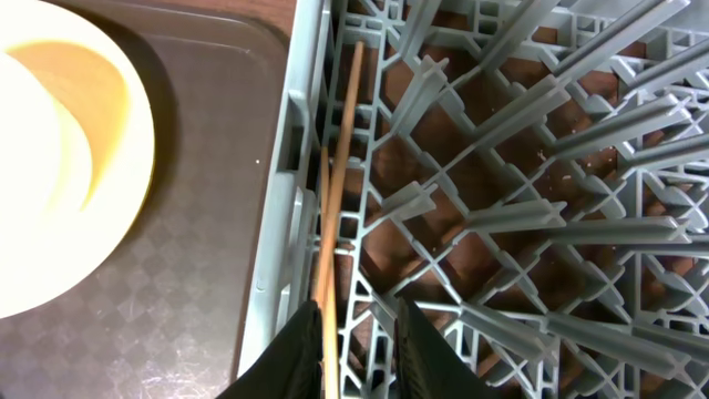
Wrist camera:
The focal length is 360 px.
1. Right or left — which way should the gripper go to line up with the yellow plate at pixel 72,57? Return JSON.
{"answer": "left"}
2. From the camera's view, is the gripper positioned to the right of the brown serving tray at pixel 134,337? Return JSON.
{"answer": true}
3. In the frame, which way do you look from the yellow plate at pixel 72,57 to find the brown serving tray at pixel 134,337: down or up? Return JSON.
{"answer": "down"}
